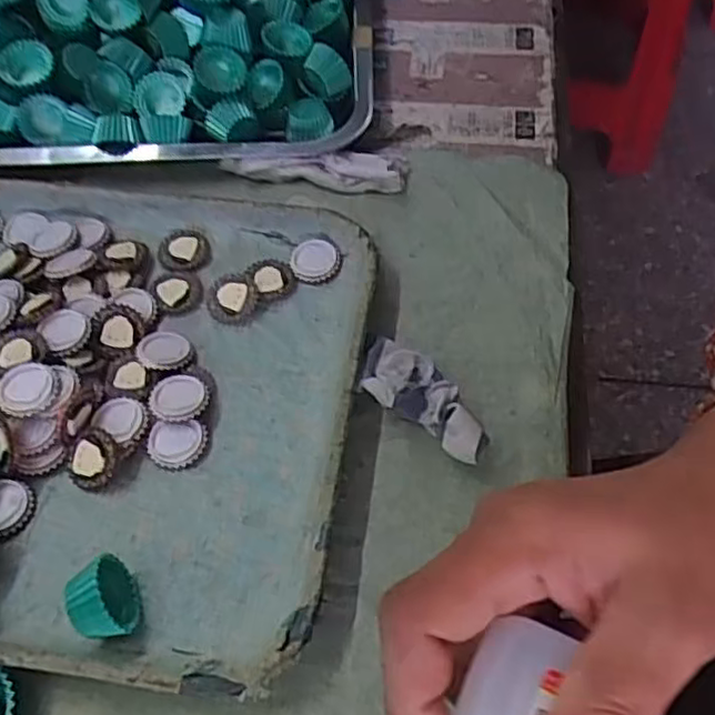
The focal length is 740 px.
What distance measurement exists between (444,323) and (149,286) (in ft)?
0.535

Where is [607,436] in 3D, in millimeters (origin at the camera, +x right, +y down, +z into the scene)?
(406, 129, 1207)

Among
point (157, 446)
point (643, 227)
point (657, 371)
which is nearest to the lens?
point (157, 446)

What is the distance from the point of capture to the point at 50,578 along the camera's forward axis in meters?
0.321

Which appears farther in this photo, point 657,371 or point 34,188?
point 657,371

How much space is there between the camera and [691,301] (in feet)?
4.546

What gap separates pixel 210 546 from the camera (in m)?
0.328

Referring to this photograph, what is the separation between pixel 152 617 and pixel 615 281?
125.7 cm

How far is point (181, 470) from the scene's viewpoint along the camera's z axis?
349mm

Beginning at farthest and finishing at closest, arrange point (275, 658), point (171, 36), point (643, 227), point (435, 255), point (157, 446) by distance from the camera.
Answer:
1. point (643, 227)
2. point (171, 36)
3. point (435, 255)
4. point (157, 446)
5. point (275, 658)

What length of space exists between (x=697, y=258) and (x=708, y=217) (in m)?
0.104

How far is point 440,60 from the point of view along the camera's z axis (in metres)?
0.525

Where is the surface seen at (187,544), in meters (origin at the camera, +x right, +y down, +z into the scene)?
(-0.076, 0.083, 0.330)

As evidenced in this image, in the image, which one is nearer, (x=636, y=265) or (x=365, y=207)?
(x=365, y=207)

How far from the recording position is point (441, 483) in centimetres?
34.8

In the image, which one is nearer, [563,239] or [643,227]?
[563,239]

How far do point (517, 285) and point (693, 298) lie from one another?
1.115m

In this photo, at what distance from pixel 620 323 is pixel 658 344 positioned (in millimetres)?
76

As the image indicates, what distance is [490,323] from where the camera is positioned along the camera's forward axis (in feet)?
1.315

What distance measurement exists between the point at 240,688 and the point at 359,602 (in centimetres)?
6.2

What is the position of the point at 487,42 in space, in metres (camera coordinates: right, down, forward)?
(0.094, -0.227, 0.536)

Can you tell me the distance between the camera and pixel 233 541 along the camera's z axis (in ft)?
1.077

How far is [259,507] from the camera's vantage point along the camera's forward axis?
337 mm
